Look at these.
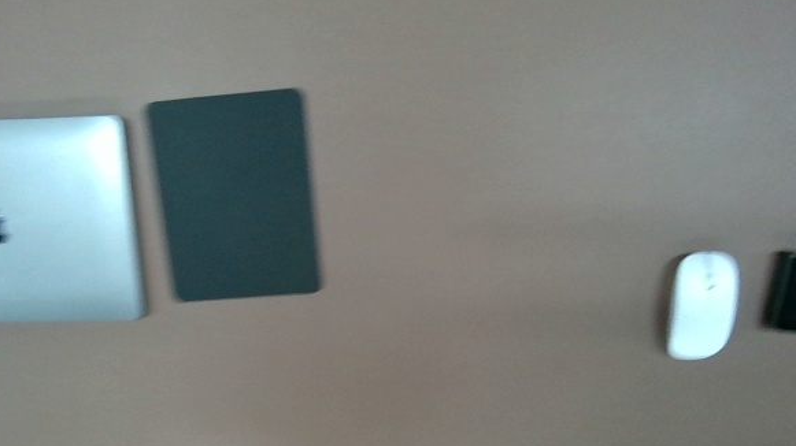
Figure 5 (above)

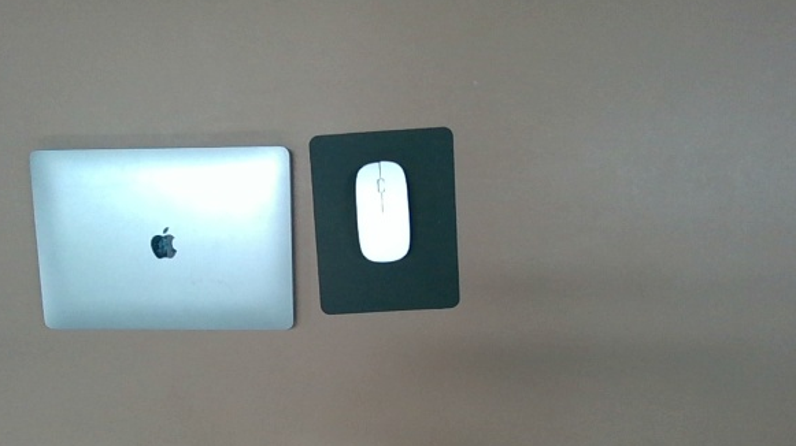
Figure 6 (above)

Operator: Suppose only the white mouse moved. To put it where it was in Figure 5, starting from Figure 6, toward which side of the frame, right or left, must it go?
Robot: right
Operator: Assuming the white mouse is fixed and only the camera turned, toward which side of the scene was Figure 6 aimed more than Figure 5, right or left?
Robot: right
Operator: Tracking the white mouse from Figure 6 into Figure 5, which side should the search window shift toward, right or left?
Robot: right
